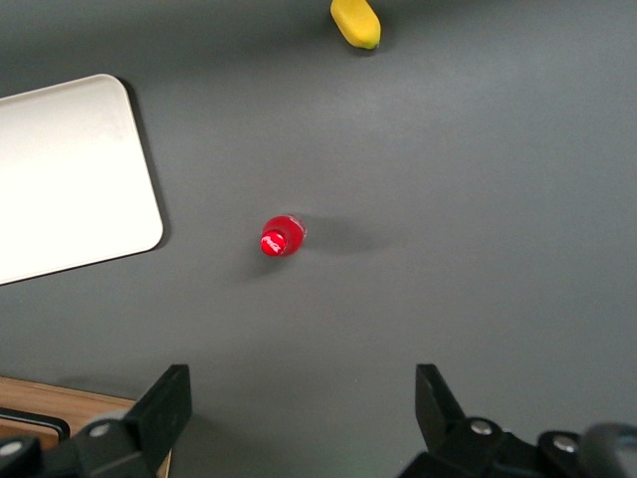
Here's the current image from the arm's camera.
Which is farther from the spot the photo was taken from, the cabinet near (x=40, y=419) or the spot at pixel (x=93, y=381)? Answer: The spot at pixel (x=93, y=381) is farther.
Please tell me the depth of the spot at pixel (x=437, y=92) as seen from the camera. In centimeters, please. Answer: Approximately 55.8 centimetres.
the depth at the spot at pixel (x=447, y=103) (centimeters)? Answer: Approximately 55.9 centimetres.
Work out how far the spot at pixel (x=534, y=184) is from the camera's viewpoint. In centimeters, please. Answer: Somewhere near 56.6 centimetres.
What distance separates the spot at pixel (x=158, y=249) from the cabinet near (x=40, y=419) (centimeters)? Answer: It comes to 28.1 centimetres.
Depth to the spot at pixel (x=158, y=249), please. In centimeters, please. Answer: Depth: 59.0 centimetres.
